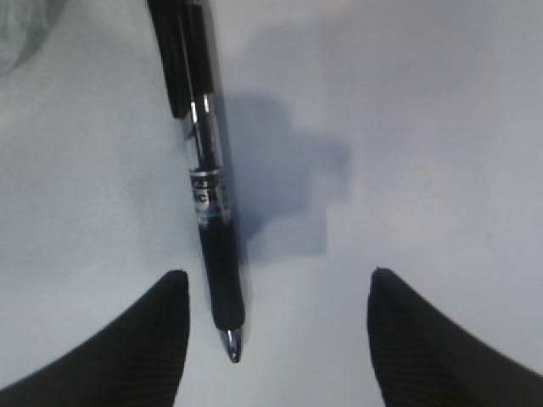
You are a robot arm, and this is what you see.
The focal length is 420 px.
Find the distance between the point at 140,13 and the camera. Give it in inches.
about 5.0 in
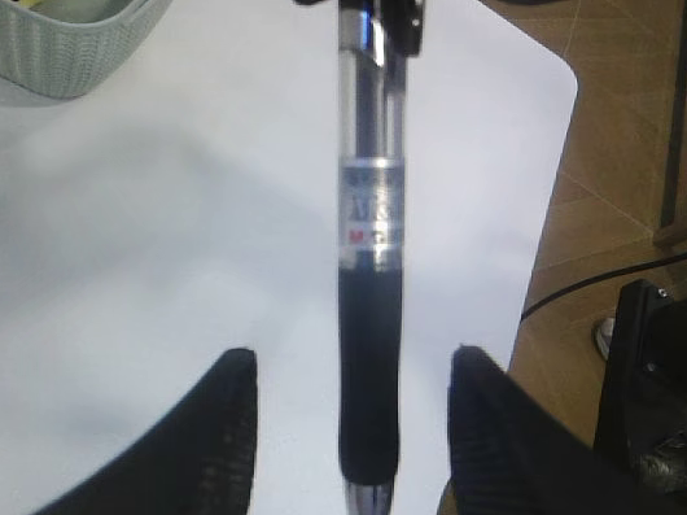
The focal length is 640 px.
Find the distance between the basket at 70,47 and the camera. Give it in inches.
about 13.9 in
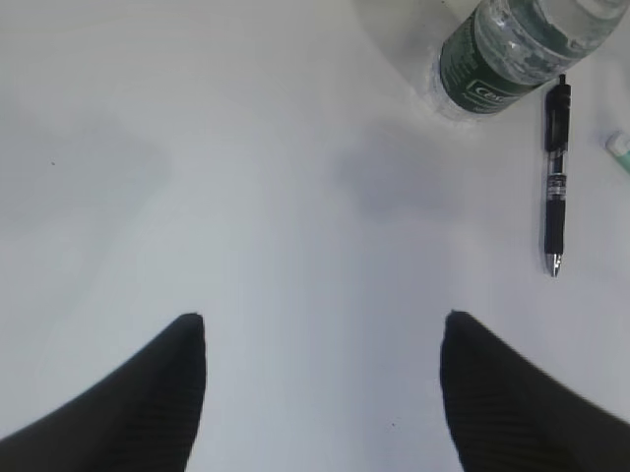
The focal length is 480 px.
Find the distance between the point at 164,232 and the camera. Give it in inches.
about 12.6 in
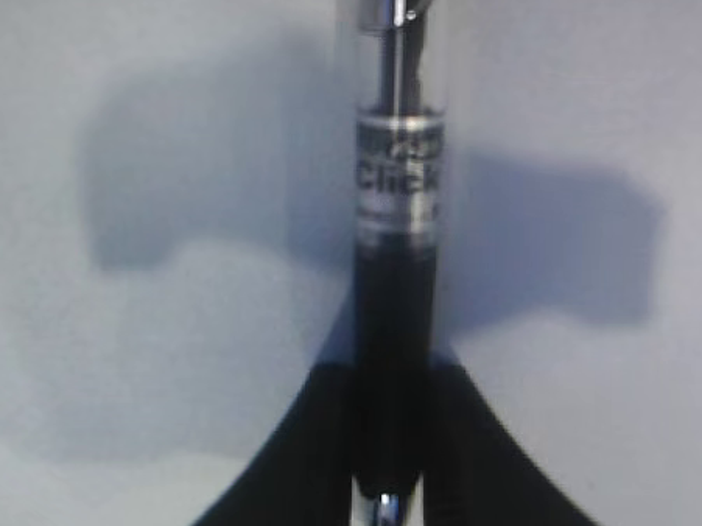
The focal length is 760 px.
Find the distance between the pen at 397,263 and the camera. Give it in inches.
about 4.1 in
